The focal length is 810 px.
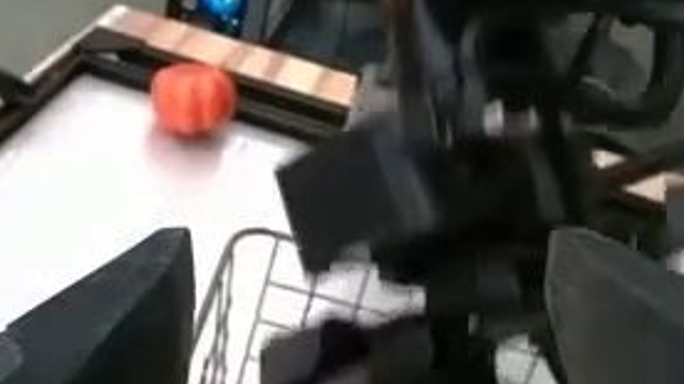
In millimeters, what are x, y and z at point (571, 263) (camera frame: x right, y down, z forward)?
(28, 9, 102)

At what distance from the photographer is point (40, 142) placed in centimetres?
70.8

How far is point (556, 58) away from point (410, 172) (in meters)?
0.065

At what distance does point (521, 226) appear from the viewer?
0.682 ft

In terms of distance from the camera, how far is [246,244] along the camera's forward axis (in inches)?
26.15

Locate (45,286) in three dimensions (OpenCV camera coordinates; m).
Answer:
(-0.213, 0.067, 0.570)

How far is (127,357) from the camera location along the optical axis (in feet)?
0.253

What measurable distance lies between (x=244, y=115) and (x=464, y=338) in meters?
0.599

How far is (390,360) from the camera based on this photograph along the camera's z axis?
0.894 feet

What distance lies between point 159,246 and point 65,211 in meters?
0.578

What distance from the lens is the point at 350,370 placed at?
0.285 meters

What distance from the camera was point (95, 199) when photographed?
662 mm

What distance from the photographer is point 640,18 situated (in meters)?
0.232

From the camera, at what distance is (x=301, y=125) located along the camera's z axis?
0.834 m

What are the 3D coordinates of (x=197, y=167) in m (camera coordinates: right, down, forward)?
(-0.136, -0.024, 0.742)
